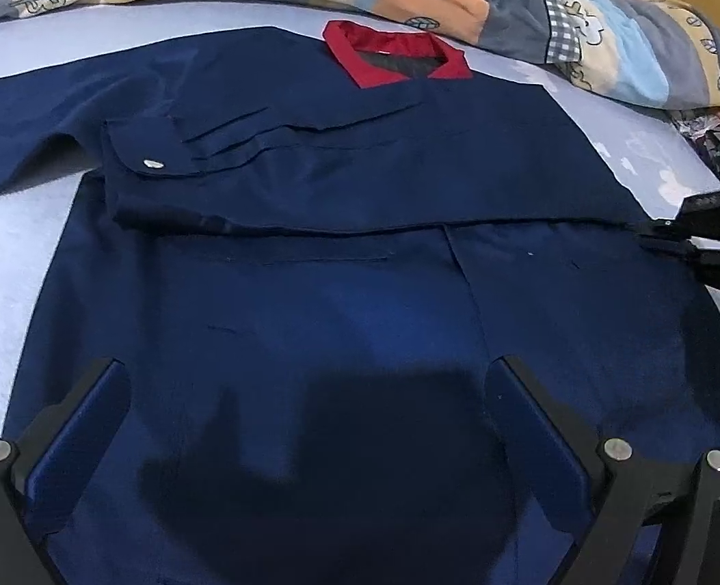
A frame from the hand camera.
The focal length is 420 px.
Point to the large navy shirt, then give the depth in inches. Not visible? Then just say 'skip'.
<300, 283>, 9.1 inches

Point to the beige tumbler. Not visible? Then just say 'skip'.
skip

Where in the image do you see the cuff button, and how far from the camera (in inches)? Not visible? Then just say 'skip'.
<154, 162>, 9.4 inches

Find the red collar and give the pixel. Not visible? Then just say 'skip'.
<396, 46>

